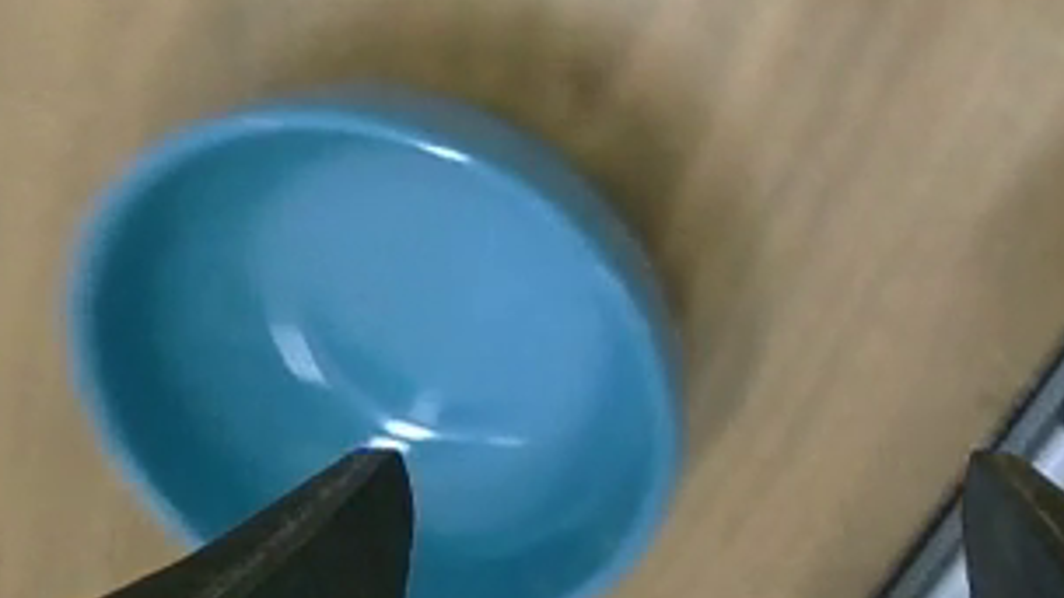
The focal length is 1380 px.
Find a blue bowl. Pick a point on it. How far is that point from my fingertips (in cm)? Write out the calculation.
Where the fingertips would meet: pixel (681, 476), depth ≈ 14.9 cm
Blue bowl: pixel (383, 358), depth ≈ 29.1 cm
Ahead = object depth - fingertip depth = 29.1 - 14.9 = 14.2 cm
Right of the fingertips ≈ -7.0 cm
Down from the fingertips ≈ -0.7 cm
Distance = √(ahead² + right² + down²) = √(14.2² + (-7.0)² + (-0.7)²) = 15.8 cm
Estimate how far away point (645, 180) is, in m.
0.266
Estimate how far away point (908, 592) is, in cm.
31.0
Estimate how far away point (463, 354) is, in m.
0.287
